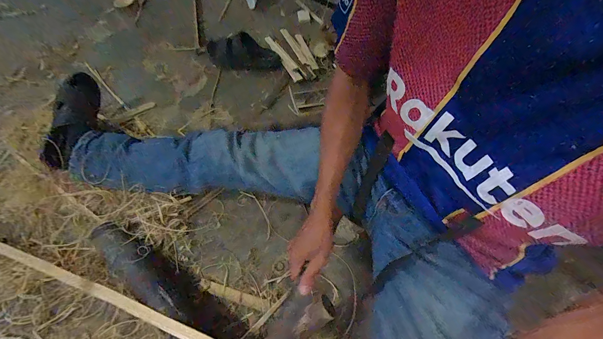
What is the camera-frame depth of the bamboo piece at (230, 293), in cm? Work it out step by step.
Edges: (199, 284), (270, 307)
Real size parallel to the image plane ≈ 15.9 cm
Size in pixels = √((270 - 199)² + (307 - 284)²) = 75 px
Focal length ≈ 270 px
Depth = focal length × real size / size in pixels = 270 × 15.9 / 75 = 57.2 cm
